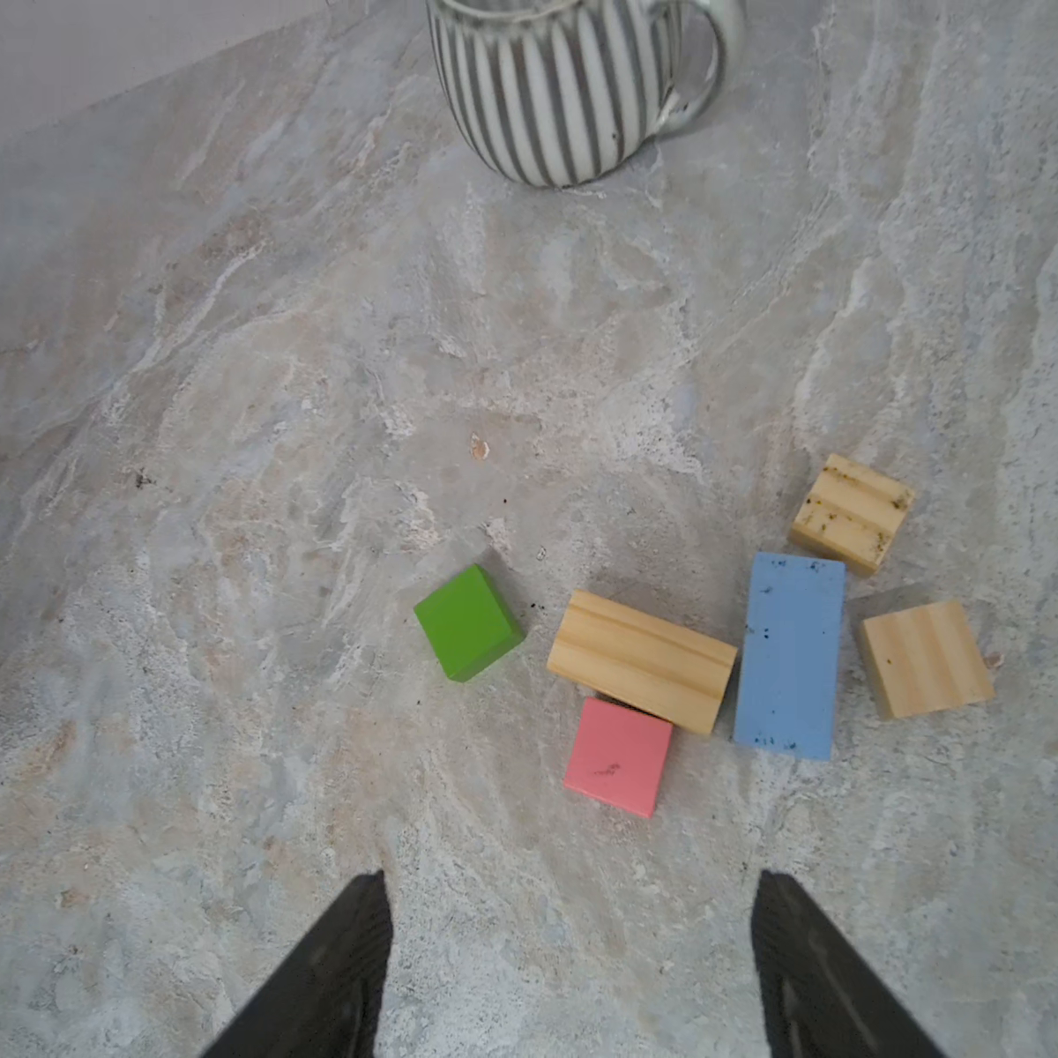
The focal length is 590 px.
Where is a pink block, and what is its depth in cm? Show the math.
Pixel: (617, 762)
Edge pixels: (574, 745), (663, 769)
Apparent size = √((663 - 574)² + (769 - 745)²) = 92 px
Actual size ≈ 3.1 cm
Distance = focal length · actual size / apparent size = 590 · 3.1 / 92 = 19.9 cm
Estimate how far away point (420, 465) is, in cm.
26.1
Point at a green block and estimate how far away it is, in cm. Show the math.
Pixel: (470, 626)
Edge pixels: (443, 586), (490, 663)
Apparent size = √((490 - 443)² + (663 - 586)²) = 90 px
Actual size ≈ 3.3 cm
Distance = focal length · actual size / apparent size = 590 · 3.3 / 90 = 21.6 cm
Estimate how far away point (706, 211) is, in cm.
26.2
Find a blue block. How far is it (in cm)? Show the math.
Pixel: (787, 677)
Edge pixels: (743, 651), (838, 661)
Apparent size = √((838 - 743)² + (661 - 651)²) = 96 px
Actual size ≈ 3.0 cm
Distance = focal length · actual size / apparent size = 590 · 3.0 / 96 = 18.4 cm
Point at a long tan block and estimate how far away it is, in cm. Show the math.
Pixel: (659, 666)
Edge pixels: (559, 629), (723, 692)
Apparent size = √((723 - 559)² + (692 - 629)²) = 176 px
Actual size ≈ 6.0 cm
Distance = focal length · actual size / apparent size = 590 · 6.0 / 176 = 20.1 cm
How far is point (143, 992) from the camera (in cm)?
22.7
